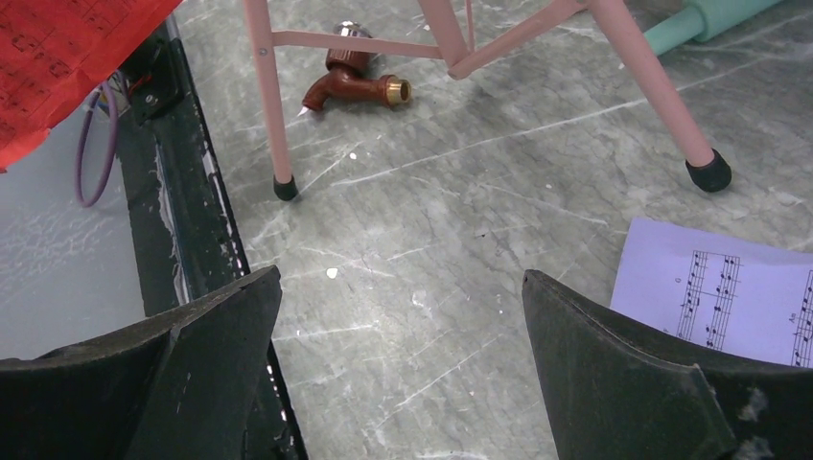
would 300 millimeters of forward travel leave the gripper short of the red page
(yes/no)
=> no
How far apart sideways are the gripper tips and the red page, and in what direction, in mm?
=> left 203 millimeters
